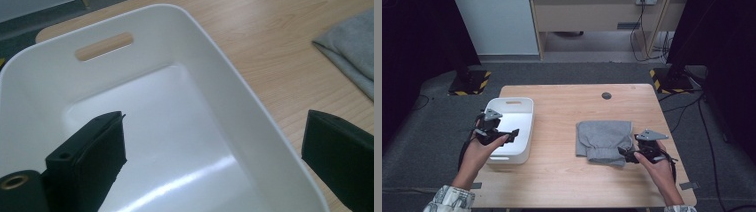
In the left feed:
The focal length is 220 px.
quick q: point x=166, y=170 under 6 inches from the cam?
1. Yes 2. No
2.
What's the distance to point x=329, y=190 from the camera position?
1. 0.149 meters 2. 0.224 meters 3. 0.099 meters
2.
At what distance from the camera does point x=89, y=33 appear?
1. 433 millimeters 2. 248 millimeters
2.
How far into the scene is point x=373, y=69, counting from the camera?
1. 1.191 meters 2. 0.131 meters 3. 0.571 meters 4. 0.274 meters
4.
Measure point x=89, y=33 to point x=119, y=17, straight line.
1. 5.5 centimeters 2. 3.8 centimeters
2.
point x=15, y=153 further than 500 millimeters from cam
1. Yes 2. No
2.
